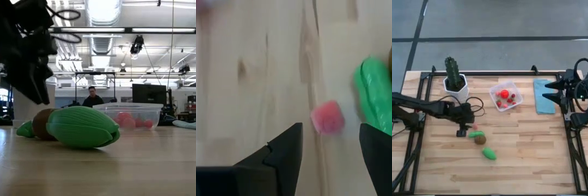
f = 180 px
[request] Looking at this photo, would you say the point at (256, 42) is nearer to the camera than the point at (330, 118)?
[reply] no
[request] Which of the point at (231, 107) and the point at (382, 103) is at the greater distance from the camera?
[reply] point at (231, 107)
[request] What's the spatial distance between the point at (330, 118) and the point at (382, 103)? (Unit: meters) Leave out the unit.
[reply] 0.049
